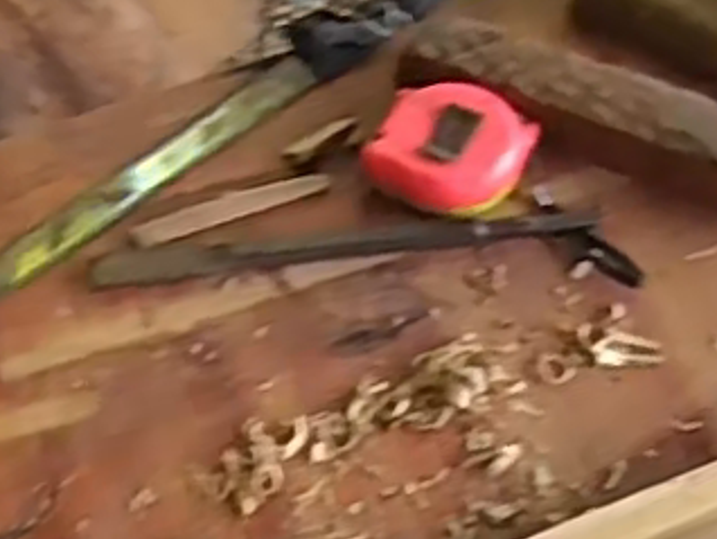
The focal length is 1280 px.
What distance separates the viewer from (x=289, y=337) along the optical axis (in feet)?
1.894

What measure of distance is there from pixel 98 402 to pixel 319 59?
209 mm

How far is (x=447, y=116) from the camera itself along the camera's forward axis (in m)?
0.609

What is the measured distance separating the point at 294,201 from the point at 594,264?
0.479 feet

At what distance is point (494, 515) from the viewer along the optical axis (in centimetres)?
53.3

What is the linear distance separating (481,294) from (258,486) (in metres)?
0.137

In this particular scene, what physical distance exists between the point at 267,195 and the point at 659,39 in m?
0.215

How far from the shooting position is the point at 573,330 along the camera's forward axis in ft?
1.888

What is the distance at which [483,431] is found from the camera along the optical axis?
1.814 ft

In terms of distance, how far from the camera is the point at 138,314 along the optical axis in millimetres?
584

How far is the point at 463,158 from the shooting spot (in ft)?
1.941

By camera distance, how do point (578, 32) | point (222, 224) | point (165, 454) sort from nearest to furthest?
1. point (165, 454)
2. point (222, 224)
3. point (578, 32)

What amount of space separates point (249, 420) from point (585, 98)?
0.723 ft

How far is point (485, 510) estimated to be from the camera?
0.534 m

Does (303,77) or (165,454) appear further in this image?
(303,77)

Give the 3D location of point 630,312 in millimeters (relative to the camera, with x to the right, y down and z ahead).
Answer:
(124, 20, 578)

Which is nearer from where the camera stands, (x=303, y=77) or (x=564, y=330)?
(x=564, y=330)

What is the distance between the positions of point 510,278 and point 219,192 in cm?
14.5

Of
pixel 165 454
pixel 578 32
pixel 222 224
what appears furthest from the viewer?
pixel 578 32

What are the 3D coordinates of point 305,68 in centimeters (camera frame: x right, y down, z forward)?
(-2.7, -10.4, 66.0)

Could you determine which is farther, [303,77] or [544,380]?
[303,77]

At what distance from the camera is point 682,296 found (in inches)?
22.81

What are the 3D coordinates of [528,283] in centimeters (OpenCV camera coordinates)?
(7.9, 0.6, 59.3)
